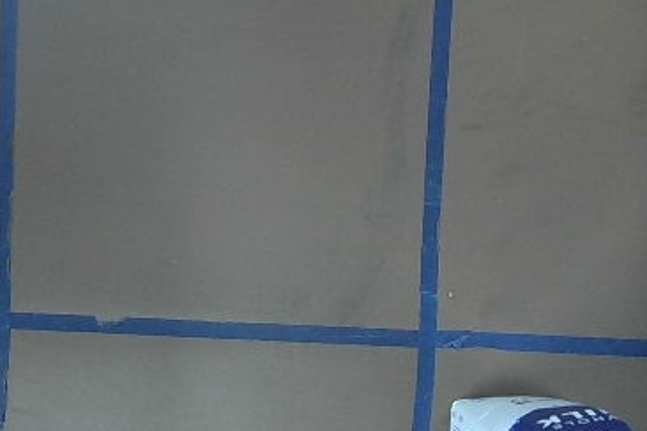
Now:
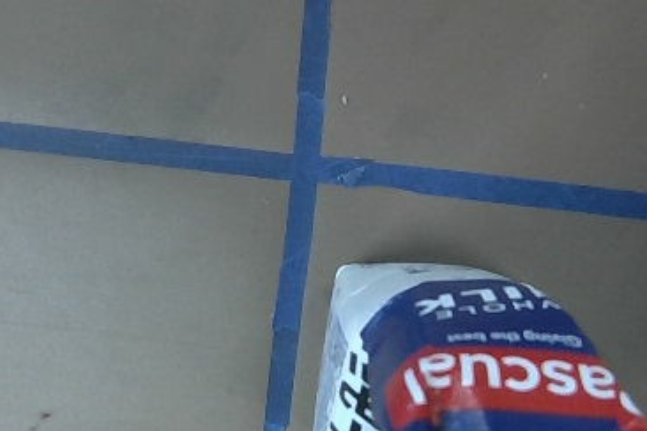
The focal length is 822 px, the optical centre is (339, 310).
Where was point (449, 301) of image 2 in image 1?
[556, 419]
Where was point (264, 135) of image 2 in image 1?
[399, 319]
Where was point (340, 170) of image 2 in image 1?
[450, 338]
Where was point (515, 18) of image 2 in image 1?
[554, 237]
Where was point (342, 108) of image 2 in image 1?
[448, 299]
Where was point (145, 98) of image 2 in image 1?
[322, 301]
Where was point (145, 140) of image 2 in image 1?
[322, 328]
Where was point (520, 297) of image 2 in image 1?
[595, 414]
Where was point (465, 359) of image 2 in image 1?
out of view
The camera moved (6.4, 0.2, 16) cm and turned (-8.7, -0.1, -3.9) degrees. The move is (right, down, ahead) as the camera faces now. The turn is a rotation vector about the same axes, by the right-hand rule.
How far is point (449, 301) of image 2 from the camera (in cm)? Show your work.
In image 1: (556, 419)
Lens distortion: small
Corrected for the turn = (556, 419) rotated by (8.7, 0.1, 3.9) degrees = (552, 308)
Disparity in x = 552 - 449 = 103 px
Pixels from centre = 552 - 339 = 213 px
Depth = (focal length * move right - pixels from centre * move ahead) / disparity = (822 * 6.4 - 213 * 16) / 103 = (5260.8 - 3408) / 103 = 1852.8 / 103 = 18.0 cm
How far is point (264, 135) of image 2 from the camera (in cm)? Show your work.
In image 1: (399, 319)
Lens distortion: small
Corrected for the turn = (399, 319) rotated by (8.7, 0.1, 3.9) degrees = (405, 198)
Disparity in x = 405 - 264 = 141 px
Pixels from centre = 405 - 339 = 66 px
Depth = (focal length * move right - pixels from centre * move ahead) / disparity = (822 * 6.4 - 66 * 16) / 141 = (5260.8 - 1056) / 141 = 4204.8 / 141 = 29.8 cm
